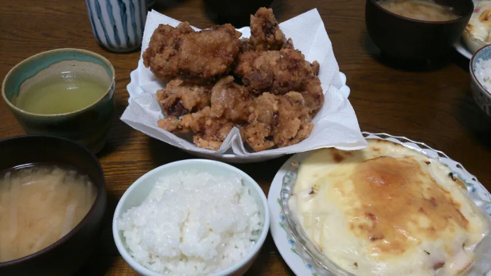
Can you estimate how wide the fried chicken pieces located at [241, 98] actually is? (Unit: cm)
I'd estimate 16.6 centimetres.
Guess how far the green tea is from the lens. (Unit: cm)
43.8 centimetres or so.
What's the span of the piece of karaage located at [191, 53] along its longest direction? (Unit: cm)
Roughly 8.7 centimetres at its longest.
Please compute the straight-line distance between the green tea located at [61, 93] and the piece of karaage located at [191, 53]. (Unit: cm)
About 12.3 centimetres.
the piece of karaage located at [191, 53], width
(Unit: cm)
I'd say 5.4 centimetres.
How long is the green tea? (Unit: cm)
Probably 8.5 centimetres.
